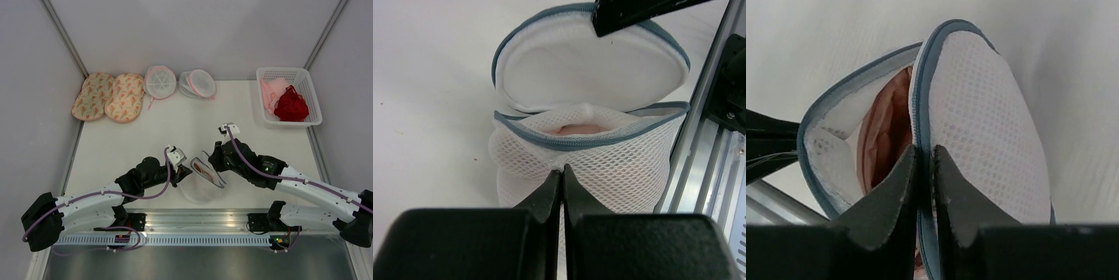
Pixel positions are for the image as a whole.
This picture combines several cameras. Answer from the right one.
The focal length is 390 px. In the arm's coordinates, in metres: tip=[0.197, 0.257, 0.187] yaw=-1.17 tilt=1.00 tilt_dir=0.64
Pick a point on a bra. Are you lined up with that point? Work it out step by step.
Bra: pixel (880, 140)
Where the gripper would land if lowered vertically: (925, 154)
Offset right in the picture: about -0.042 m
Offset up in the picture: about 0.005 m
Picture right, in the arm's axes = (cos(yaw), sin(yaw)) = (cos(-1.17), sin(-1.17)) = (0.390, -0.921)
Picture up, in the arm's axes = (-sin(yaw), cos(yaw)) = (0.921, 0.390)
Move = offset right * picture right + offset up * picture up = -0.042 * (0.390, -0.921) + 0.005 * (0.921, 0.390) = (-0.012, 0.041) m
Goal = tip + move = (0.197, 0.257) + (-0.012, 0.041) = (0.185, 0.298) m
Length of the move = sqrt((-0.012)^2 + 0.041^2) = 0.043 m
Lined up (within 0.02 m)? 0.043 >= 0.02, so no
